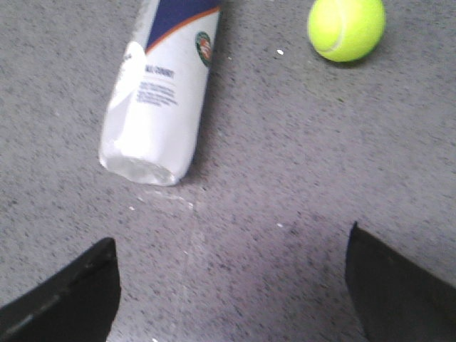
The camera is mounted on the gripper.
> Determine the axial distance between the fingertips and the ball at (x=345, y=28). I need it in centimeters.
22.5 centimeters from the fingertips.
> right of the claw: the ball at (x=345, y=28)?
yes
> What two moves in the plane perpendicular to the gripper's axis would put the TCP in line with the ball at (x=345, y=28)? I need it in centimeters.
It's 9.8 centimeters to the right and 7.2 centimeters up.
